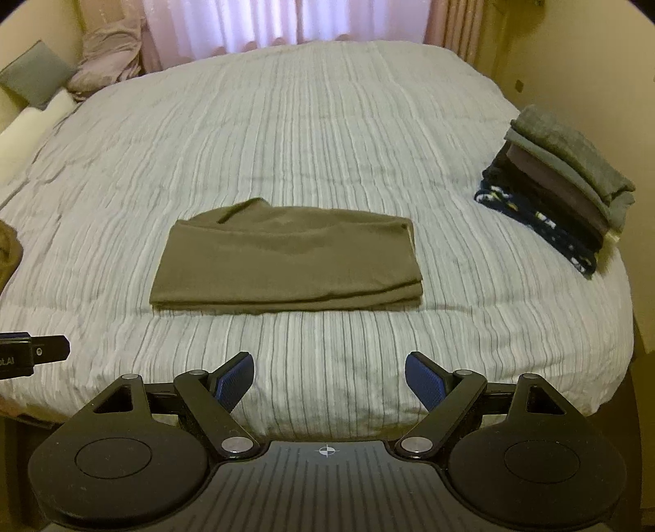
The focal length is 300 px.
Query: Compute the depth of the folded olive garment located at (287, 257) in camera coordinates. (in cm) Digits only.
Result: 46.6
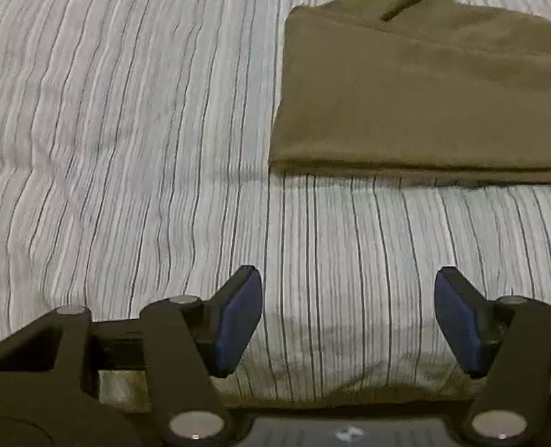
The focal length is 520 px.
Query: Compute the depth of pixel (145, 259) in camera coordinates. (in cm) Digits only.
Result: 40.5
